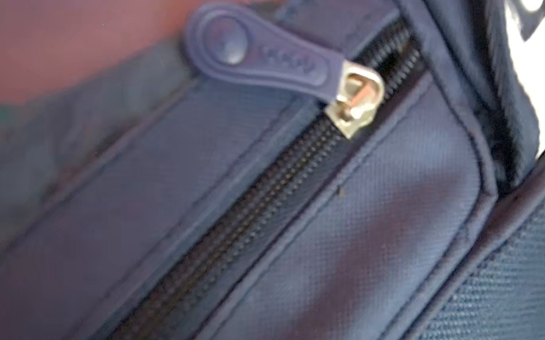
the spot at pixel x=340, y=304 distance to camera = 9.1 cm
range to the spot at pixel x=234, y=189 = 8.3 cm
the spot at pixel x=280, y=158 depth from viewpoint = 8.6 cm
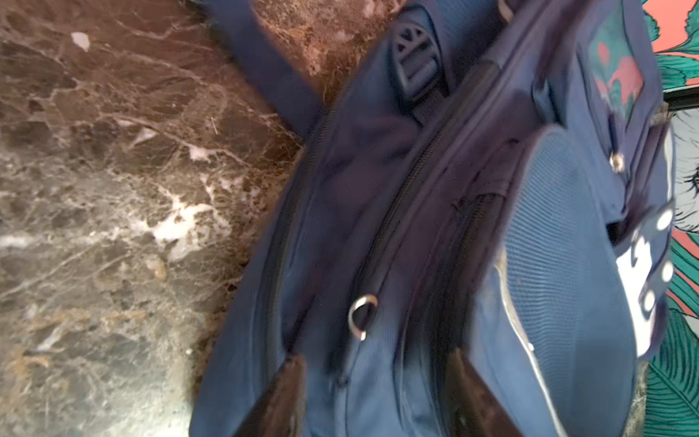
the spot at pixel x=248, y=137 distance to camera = 17.3 cm
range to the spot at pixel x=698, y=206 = 51.5 cm
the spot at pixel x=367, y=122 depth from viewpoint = 17.3 cm
